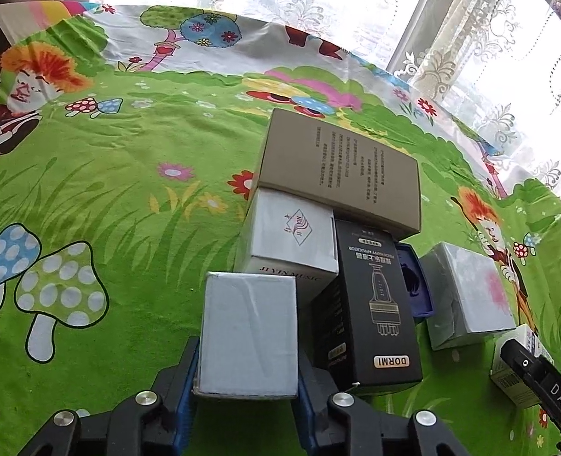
Point to a small grey cardboard box. Don't guess: give 'N/A' if it isn't shown.
[249, 334]
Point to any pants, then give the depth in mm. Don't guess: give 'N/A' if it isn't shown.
N/A
Locate the brown carton and estimate the distance from the camera (mm). Don't guess: give 'N/A' if it isn't shown.
[340, 173], 145 mm
